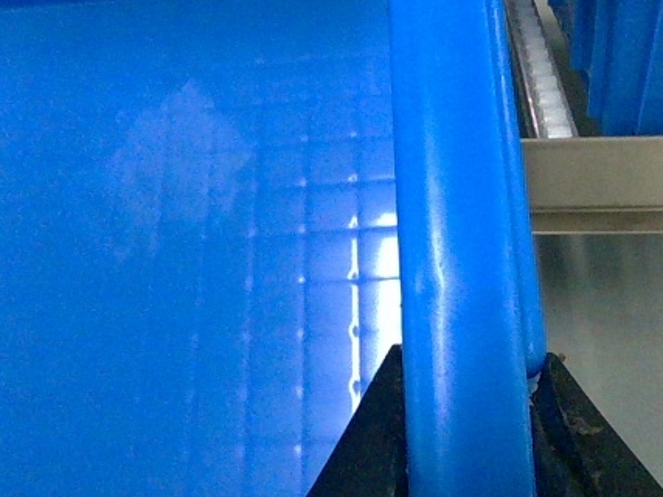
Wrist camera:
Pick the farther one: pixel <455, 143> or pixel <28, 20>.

Comparing how far pixel <455, 143> and pixel <28, 20> are from the camera, the farther is pixel <28, 20>.

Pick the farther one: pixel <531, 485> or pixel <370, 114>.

Comparing how far pixel <531, 485> and pixel <370, 114> are from the camera, the farther is pixel <370, 114>.

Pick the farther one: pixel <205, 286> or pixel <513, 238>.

Comparing how far pixel <205, 286> and pixel <513, 238> are from the camera, the farther is pixel <205, 286>.

